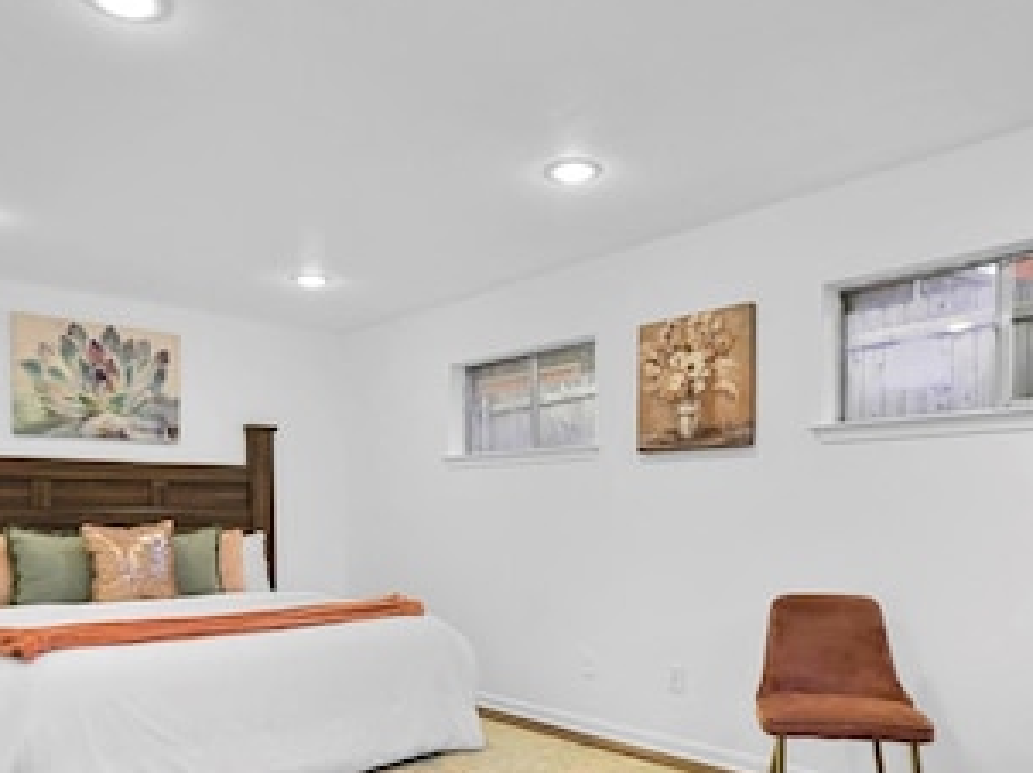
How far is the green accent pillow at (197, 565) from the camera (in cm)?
478.5
